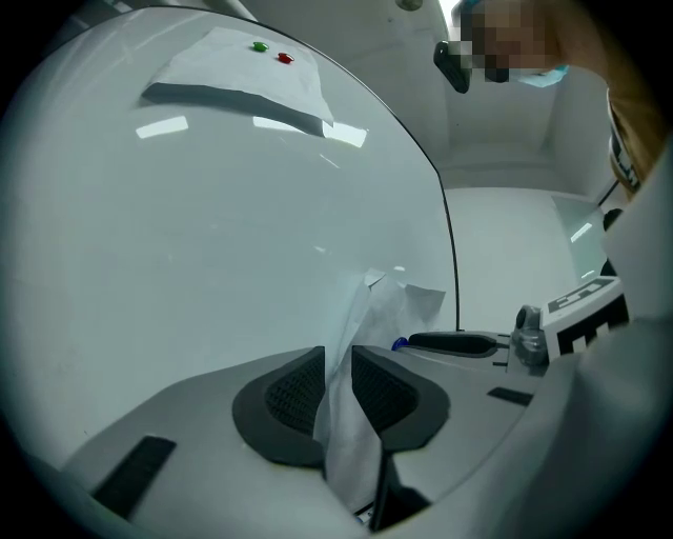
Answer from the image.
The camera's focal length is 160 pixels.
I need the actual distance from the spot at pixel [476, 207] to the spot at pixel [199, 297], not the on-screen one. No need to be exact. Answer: Straight line: 181 centimetres.
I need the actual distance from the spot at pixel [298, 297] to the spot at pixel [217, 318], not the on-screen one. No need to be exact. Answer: Straight line: 5 centimetres.
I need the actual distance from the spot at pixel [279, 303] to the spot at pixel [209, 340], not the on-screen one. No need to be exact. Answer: Straight line: 5 centimetres.
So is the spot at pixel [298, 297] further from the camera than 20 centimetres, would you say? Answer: no
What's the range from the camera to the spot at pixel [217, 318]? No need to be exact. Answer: Close to 7 centimetres.
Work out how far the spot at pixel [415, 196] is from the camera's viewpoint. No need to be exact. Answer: The spot at pixel [415, 196] sits about 28 centimetres away.
